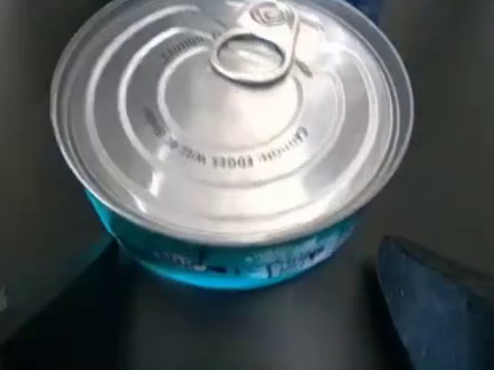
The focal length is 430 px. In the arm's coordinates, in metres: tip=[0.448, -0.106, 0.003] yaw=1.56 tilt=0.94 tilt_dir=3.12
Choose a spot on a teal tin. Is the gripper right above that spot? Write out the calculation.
Teal tin: at (234, 134)
Where the gripper would land: (250, 253)
Gap right in the picture ≈ -0.006 m
Gap up in the picture ≈ 0.012 m
Picture right, in the arm's axes = (cos(yaw), sin(yaw)) = (cos(1.56), sin(1.56)) = (0.011, 1.000)
Picture up, in the arm's axes = (-sin(yaw), cos(yaw)) = (-1.000, 0.011)
Move = gap right × picture right + gap up × picture up = -0.006 × (0.011, 1.000) + 0.012 × (-1.000, 0.011) = (-0.012, -0.006) m
Target = tip + move = (0.448, -0.106) + (-0.012, -0.006) = (0.436, -0.112) m
Length of the move = √((-0.012)² + (-0.006)²) = 0.013 m
Lined up (within 0.02 m)? 0.013 < 0.02, so yes
